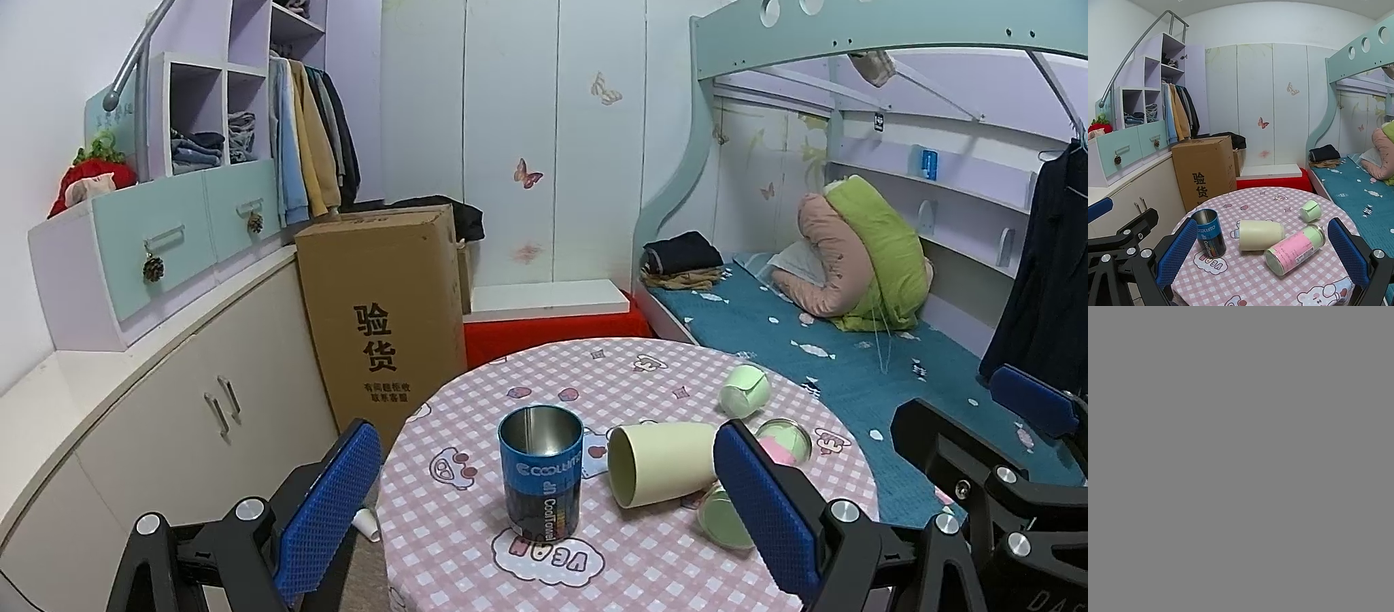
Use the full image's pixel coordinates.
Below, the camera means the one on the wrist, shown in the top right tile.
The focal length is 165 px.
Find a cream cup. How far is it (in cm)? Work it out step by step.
Location: (1259, 234)
Edge pixels: (1238, 235), (1285, 234)
Size in pixels = sqrt((1285 - 1238)**2 + (235 - 234)**2) = 47 px
Real size ~ 10.5 cm
Distance from the camera = focal length * real size / size in pixels = 165 * 10.5 / 47 = 36.9 cm
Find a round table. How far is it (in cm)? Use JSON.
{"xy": [1257, 292], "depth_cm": 26.7}
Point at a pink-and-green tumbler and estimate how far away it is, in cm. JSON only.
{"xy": [1296, 249], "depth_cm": 30.5}
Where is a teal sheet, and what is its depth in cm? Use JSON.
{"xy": [1391, 203], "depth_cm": 91.7}
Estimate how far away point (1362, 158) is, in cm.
155.2
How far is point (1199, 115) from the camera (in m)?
1.676
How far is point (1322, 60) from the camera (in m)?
1.487
